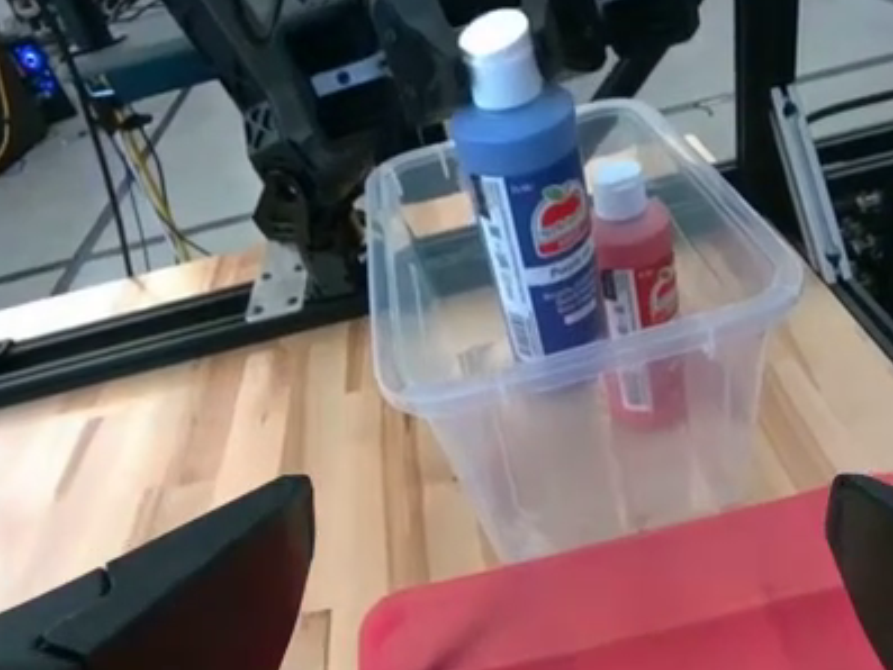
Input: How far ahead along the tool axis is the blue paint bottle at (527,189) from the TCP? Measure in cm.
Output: 18.6 cm
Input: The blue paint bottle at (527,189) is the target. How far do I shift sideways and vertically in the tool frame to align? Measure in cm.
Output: left: 0.4 cm; up: 2.7 cm
